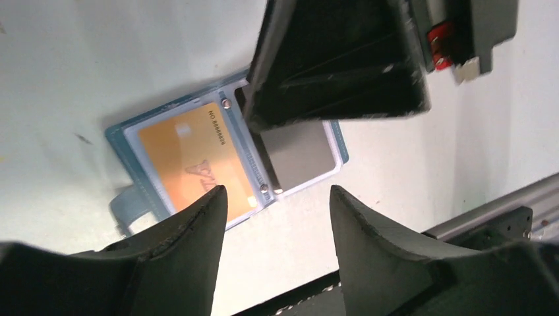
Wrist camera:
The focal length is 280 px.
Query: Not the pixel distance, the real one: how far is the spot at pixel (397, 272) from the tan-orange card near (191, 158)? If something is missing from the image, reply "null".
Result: 15.8cm
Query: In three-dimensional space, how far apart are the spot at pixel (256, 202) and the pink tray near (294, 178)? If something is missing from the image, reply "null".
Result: null
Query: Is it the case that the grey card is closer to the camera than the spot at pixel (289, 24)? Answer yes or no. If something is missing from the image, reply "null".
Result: no
